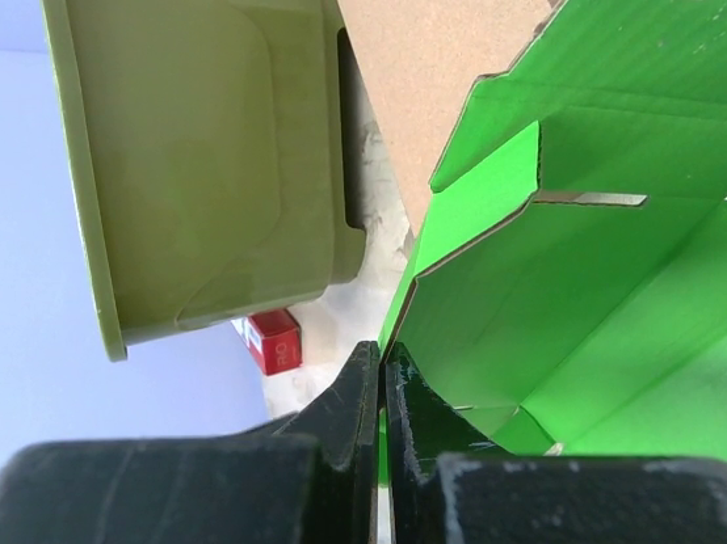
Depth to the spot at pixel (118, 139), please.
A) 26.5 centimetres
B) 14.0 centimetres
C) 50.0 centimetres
A) 26.5 centimetres
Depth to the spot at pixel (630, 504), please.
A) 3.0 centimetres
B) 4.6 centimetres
A) 3.0 centimetres
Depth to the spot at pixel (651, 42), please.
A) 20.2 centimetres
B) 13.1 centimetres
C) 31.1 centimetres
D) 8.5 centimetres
D) 8.5 centimetres
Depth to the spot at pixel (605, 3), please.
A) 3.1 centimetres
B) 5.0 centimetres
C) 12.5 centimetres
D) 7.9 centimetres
D) 7.9 centimetres
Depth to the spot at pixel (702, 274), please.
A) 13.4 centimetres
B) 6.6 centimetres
A) 13.4 centimetres
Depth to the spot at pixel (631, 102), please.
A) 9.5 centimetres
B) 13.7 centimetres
A) 9.5 centimetres
